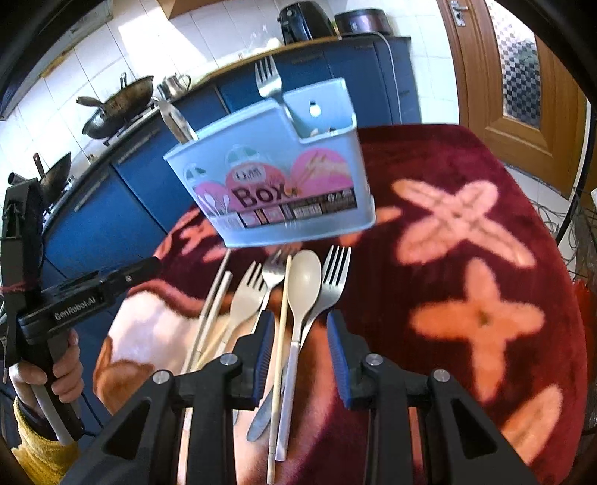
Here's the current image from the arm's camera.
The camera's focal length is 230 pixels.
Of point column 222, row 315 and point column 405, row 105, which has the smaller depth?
Point column 222, row 315 is nearer.

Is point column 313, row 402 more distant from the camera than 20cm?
no

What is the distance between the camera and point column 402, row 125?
It's about 36cm away.

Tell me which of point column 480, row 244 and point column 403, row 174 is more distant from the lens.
Point column 403, row 174.

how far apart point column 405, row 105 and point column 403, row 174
About 123cm, straight-line.

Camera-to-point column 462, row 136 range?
About 28cm from the camera.

